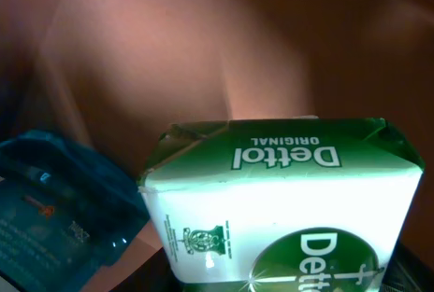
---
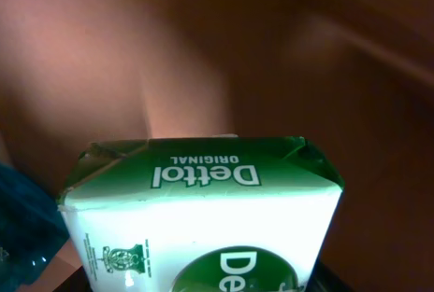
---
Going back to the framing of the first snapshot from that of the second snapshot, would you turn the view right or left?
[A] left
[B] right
[A] left
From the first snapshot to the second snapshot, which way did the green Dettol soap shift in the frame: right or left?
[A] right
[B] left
[B] left
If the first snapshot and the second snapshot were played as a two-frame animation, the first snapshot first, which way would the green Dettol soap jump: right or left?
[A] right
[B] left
[B] left
